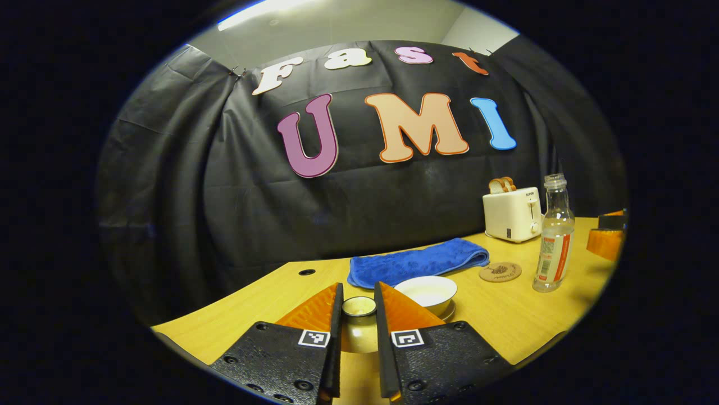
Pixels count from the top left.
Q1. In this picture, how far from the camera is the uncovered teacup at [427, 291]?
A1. Somewhere near 20.6 centimeters.

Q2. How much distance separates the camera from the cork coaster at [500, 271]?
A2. It's roughly 25.5 centimeters from the lens.

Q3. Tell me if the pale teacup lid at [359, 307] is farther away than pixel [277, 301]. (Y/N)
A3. N.

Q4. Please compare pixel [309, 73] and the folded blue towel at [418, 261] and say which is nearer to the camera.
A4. Going with the folded blue towel at [418, 261].

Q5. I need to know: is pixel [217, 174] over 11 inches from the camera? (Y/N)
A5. Y.

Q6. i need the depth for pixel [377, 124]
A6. The depth is 56.2 centimeters.

